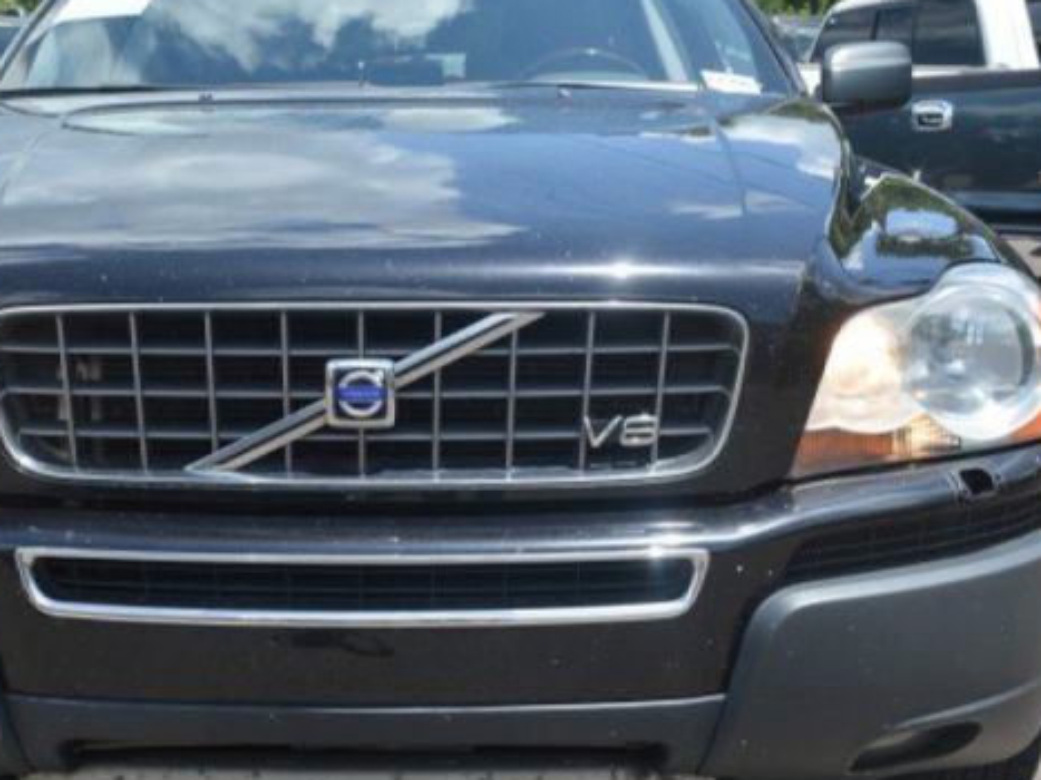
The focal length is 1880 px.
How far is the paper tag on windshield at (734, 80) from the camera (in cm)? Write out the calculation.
Edges: (701, 78), (761, 85)
Real span ≈ 12.7 cm
Apparent span = √((761 − 701)² + (85 − 78)²) = 60 px
Distance from the camera = focal length × real span ÷ apparent span = 1880 × 12.7 ÷ 60 = 397.9 cm
